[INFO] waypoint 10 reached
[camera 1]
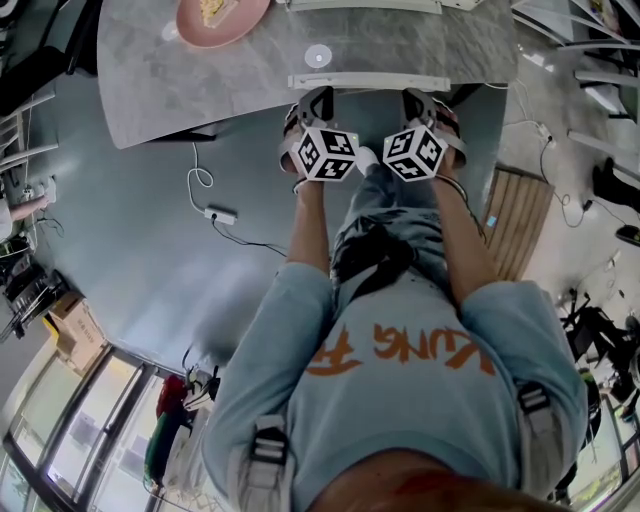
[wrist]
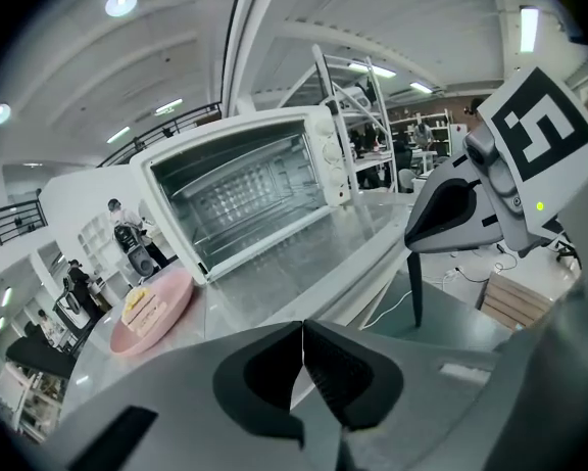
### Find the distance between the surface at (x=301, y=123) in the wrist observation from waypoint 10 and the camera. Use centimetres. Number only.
30.1

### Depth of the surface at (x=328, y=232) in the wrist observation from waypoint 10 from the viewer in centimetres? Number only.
32.1

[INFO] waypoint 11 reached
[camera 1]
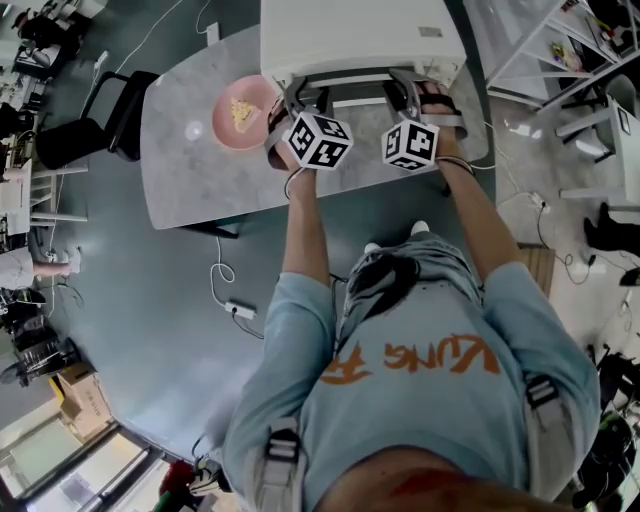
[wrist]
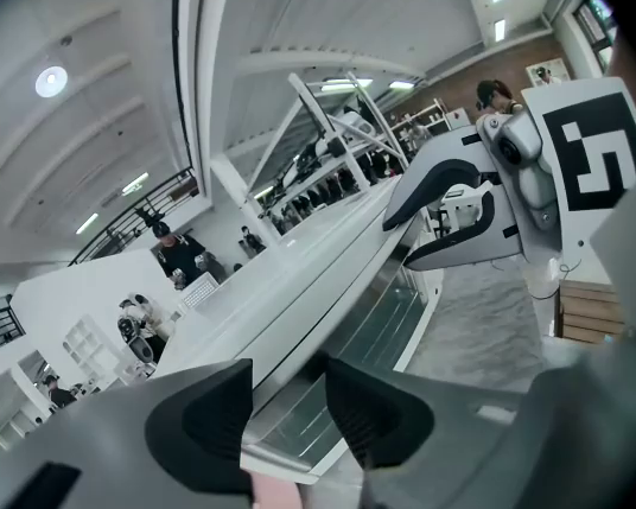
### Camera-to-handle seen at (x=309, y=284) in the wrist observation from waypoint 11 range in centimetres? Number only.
15.3

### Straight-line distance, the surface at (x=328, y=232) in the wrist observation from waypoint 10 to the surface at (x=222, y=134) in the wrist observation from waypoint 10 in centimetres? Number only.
27.5

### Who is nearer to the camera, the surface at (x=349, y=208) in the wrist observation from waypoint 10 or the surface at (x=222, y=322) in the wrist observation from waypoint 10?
surface at (x=222, y=322) in the wrist observation from waypoint 10

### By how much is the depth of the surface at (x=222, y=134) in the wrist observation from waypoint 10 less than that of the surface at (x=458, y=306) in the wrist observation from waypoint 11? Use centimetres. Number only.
7.9

